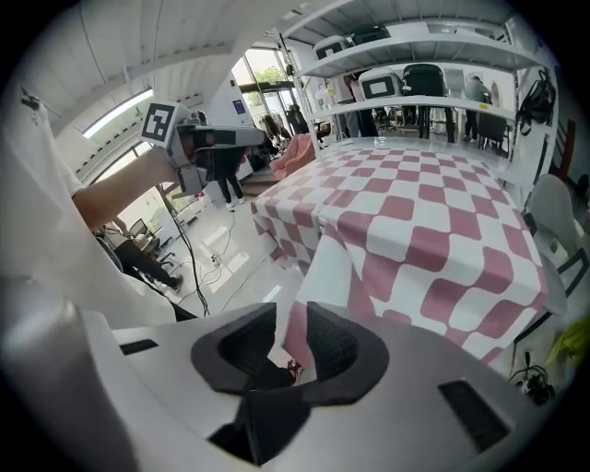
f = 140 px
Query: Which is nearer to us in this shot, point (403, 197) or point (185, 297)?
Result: Should be point (403, 197).
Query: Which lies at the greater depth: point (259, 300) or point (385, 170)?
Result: Point (259, 300) is deeper.
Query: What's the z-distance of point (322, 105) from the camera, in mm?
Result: Somewhere near 982 millimetres.
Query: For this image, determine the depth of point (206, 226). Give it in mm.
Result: 2603 millimetres or so.
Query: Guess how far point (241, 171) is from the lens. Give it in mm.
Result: About 3540 millimetres from the camera.
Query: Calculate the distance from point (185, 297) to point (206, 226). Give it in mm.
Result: I get 1622 millimetres.
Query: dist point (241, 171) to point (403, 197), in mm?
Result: It's about 4005 millimetres.
